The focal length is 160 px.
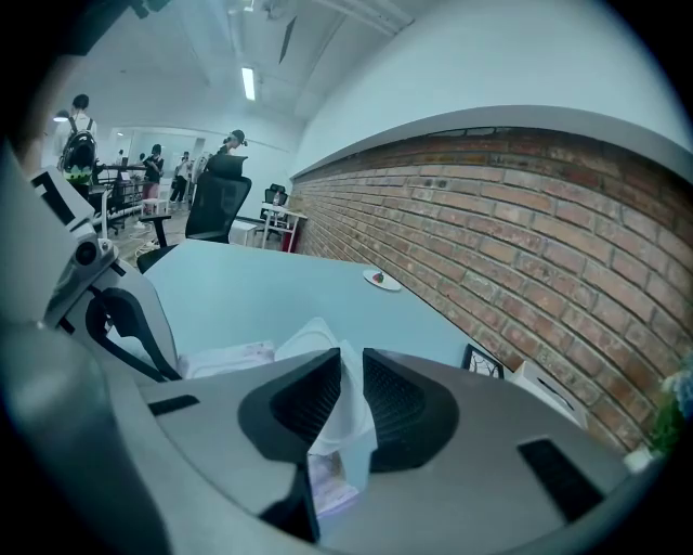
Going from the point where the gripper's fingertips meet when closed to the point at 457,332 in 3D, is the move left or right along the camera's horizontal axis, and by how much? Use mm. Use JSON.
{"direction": "right", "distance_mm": 326}

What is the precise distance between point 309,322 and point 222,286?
201 mm

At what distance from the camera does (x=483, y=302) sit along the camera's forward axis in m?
0.396

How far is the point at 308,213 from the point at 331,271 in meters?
1.857

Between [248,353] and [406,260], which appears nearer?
[248,353]

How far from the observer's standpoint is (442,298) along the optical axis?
0.516m

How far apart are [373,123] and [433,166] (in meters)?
0.507

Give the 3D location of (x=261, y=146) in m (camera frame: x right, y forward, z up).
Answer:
(-2.159, 3.088, 3.068)

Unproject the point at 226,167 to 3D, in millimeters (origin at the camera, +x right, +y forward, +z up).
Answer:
(-839, 836, 719)

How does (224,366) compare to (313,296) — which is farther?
(313,296)

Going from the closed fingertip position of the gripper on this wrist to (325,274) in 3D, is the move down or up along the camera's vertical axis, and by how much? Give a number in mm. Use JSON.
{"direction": "up", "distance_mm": 48}

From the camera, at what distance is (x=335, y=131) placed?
1.272 meters

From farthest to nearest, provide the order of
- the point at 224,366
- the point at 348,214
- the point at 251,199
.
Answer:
the point at 251,199
the point at 348,214
the point at 224,366

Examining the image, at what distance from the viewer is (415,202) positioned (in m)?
0.650

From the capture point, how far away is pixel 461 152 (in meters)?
0.457

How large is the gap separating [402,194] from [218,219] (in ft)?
3.836

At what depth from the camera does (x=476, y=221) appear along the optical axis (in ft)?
1.406

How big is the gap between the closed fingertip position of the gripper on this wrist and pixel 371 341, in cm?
20.9

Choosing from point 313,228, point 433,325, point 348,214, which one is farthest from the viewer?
point 313,228

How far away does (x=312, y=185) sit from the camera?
84.71 inches

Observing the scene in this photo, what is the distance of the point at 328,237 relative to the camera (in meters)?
1.414

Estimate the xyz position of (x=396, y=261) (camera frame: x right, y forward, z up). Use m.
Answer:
(0.207, 0.714, 0.052)

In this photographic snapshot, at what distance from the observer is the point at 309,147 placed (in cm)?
219.4

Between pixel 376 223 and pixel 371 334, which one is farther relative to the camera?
pixel 376 223

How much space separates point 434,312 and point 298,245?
2235 mm

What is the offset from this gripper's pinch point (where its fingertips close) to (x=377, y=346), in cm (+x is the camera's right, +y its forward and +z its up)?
(5.7, 17.9, -8.2)

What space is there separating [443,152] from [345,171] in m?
0.932
